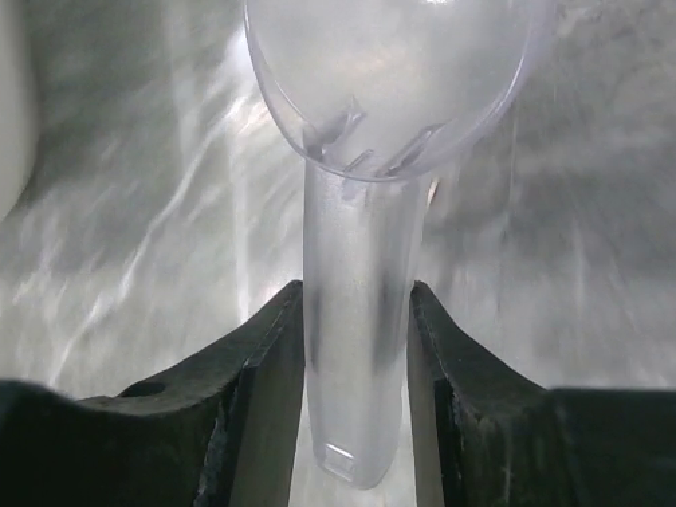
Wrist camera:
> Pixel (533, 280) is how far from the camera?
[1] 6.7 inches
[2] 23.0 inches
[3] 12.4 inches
[1]
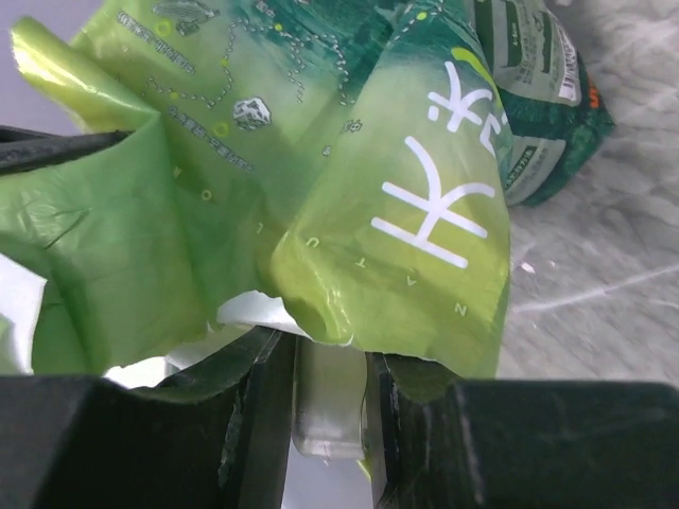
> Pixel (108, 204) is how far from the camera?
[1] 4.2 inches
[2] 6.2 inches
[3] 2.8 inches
[1]
